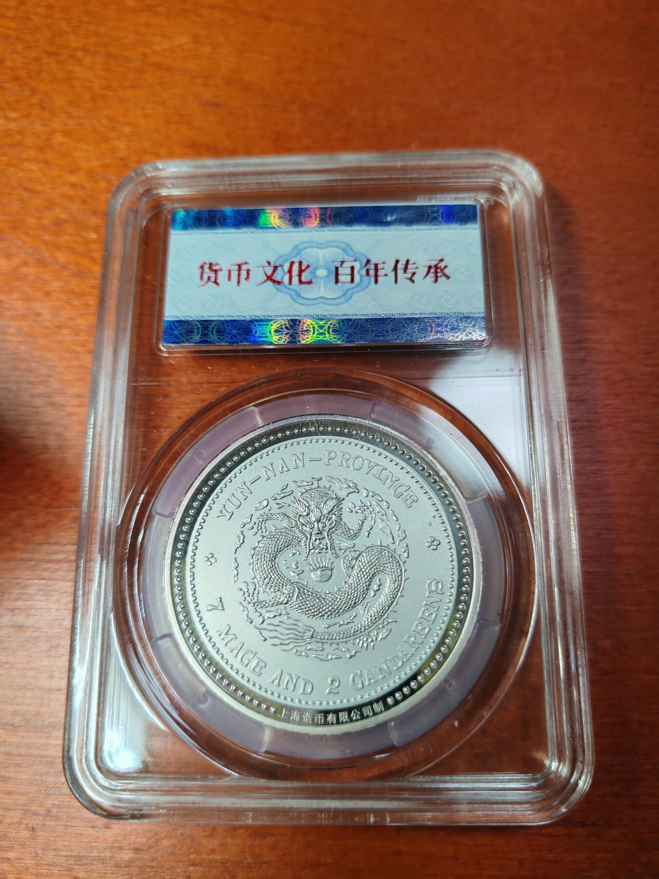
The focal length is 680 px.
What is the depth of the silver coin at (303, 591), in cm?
8.7
